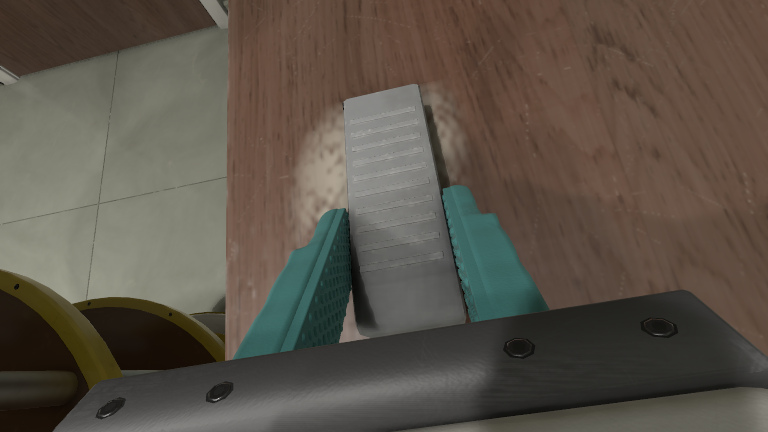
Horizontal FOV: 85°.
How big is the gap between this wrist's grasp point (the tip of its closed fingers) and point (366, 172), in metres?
0.028

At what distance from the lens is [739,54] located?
0.216 m

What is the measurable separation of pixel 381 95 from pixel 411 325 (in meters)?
0.122

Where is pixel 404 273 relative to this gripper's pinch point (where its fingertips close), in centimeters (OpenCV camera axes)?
(0.1, 1.9, -2.5)

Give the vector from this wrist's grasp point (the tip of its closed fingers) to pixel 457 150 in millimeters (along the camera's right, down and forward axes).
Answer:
(33, -39, 42)

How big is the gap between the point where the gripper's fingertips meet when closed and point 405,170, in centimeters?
2.4

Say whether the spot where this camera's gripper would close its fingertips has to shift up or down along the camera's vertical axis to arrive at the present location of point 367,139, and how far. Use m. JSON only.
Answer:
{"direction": "up", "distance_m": 0.040}

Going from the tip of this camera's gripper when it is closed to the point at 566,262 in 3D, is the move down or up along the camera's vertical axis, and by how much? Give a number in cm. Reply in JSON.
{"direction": "down", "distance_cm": 1.9}

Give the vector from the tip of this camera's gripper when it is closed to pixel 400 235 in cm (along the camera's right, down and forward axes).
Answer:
(0.0, 0.5, -1.6)

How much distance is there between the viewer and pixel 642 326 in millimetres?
64

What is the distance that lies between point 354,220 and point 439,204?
37mm

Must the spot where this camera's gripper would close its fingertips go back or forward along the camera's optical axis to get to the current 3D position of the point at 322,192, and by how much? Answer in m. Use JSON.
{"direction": "forward", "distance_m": 0.047}

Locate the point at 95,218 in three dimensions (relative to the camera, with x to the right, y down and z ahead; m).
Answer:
(-0.866, 0.007, 1.255)

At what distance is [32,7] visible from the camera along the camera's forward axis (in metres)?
1.278

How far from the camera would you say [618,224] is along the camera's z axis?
0.199 m

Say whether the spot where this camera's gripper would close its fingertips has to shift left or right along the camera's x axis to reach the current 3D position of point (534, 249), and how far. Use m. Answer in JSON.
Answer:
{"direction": "right", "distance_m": 0.066}

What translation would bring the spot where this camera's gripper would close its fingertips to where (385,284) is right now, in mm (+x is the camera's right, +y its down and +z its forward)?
(-6, 23, -26)

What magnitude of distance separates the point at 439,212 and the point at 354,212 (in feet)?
0.121

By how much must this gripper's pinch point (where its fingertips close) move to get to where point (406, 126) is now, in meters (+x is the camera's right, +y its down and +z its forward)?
(0.004, -0.046, 0.017)

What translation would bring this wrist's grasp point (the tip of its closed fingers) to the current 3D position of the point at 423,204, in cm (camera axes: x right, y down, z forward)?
(1.0, -0.8, -1.0)
